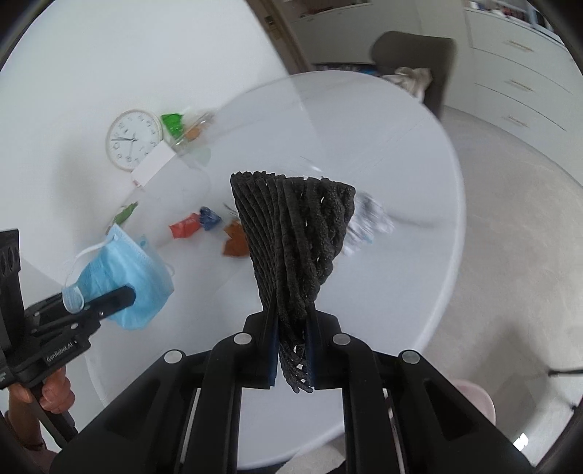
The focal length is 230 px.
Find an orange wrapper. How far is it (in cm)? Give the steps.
Pixel: (235, 241)
Edges: (235, 221), (235, 257)
Size in pixels = 257 − 221 = 36 px
Physical size ≈ 5.5 cm
Depth = focal length × physical size / size in pixels = 230 × 5.5 / 36 = 35.1 cm
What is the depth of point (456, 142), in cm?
112.1
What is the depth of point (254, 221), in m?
0.12
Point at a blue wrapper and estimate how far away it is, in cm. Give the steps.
Pixel: (210, 218)
Edges: (199, 210), (215, 226)
Size in pixels = √((215 − 199)² + (226 − 210)²) = 23 px
Physical size ≈ 4.0 cm
Depth = focal length × physical size / size in pixels = 230 × 4.0 / 23 = 40.0 cm
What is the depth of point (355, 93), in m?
0.46
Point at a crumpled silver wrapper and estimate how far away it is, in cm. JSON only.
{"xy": [368, 222], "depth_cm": 22.9}
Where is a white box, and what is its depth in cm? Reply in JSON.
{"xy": [153, 166], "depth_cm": 73.9}
